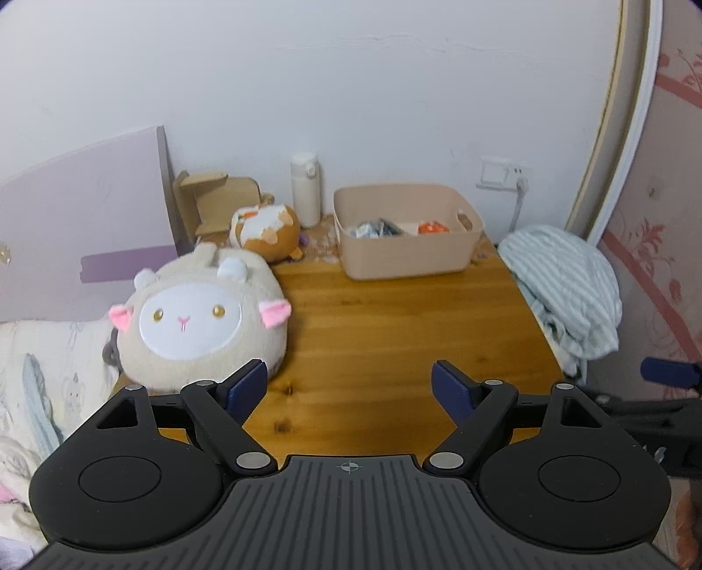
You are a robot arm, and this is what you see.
Estimate how far from the lens the wooden table at (395, 342) is. Roughly is fine. Answer: 57 centimetres
Between the large cream sheep plush at (198, 319) and the wooden stand at (210, 205), which is nearer the lens? Answer: The large cream sheep plush
The beige plastic bin at (407, 259): less than 100 centimetres from camera? Answer: Yes
How far does the camera sit from the white bottle at (305, 194)? Roughly is fine. Answer: 73 centimetres
Can you tell how far point (492, 140) is from the camera? Roughly is fine. Answer: 74 centimetres
Please determine how far apart the white bottle at (305, 194) and the beige plastic bin at (407, 259) are. Roughly is fine. Answer: 29 centimetres
Who's farther from the camera here, point (313, 398) or point (610, 330)? Answer: Point (610, 330)
In three-dimensional space, how far apart are the large cream sheep plush at (198, 319) and the wooden table at (395, 342)? Roughly is fine. Answer: 33 centimetres
